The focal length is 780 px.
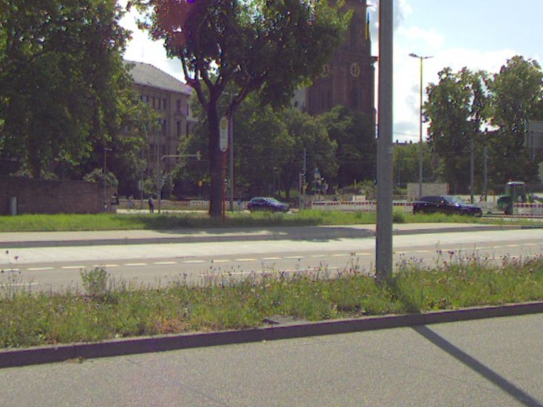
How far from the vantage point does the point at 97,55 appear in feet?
141

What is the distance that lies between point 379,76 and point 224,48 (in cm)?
2114

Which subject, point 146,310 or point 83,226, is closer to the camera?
point 146,310

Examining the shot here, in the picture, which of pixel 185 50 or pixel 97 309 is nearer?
pixel 97 309

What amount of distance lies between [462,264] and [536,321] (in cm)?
247

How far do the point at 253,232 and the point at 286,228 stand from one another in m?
1.29

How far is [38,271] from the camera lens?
12.5 metres

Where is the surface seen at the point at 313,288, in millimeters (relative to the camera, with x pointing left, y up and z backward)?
(-440, -901, -8754)

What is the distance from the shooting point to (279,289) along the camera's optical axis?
29.1 ft

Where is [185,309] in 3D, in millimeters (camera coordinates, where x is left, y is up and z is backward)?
(853, -998, -7618)

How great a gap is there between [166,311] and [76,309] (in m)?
0.86

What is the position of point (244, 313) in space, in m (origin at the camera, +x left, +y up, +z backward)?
(0.27, -1.01, -7.45)

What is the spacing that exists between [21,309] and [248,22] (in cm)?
2501

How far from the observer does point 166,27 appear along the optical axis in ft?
103

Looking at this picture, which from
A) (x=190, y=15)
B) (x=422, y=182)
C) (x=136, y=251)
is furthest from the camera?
(x=422, y=182)

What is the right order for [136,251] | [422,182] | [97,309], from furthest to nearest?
1. [422,182]
2. [136,251]
3. [97,309]

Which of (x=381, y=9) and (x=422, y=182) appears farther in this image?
(x=422, y=182)

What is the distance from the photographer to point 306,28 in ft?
101

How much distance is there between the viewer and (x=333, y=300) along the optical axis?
8.81 meters

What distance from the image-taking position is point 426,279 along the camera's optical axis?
9.37m

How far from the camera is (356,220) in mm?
27841

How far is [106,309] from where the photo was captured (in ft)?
23.3

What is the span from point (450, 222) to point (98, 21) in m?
23.2
